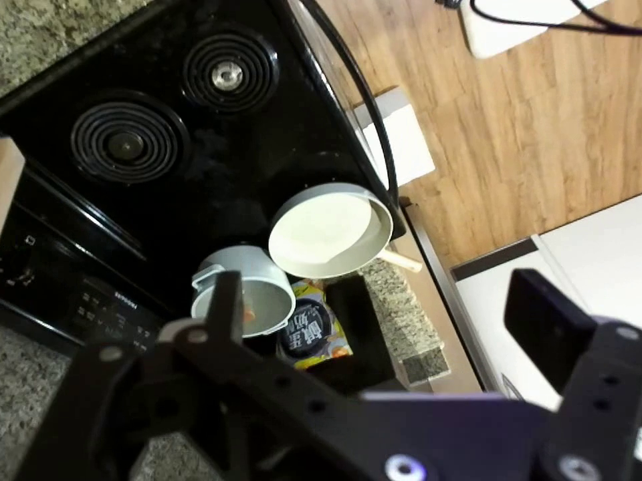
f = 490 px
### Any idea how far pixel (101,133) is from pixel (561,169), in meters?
2.552 m

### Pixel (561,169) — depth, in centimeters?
277.0 cm

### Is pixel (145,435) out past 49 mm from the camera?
yes

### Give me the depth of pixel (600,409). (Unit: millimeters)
88 mm

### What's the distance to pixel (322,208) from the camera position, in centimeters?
111.8 cm

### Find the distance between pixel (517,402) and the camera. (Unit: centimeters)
9.9 cm

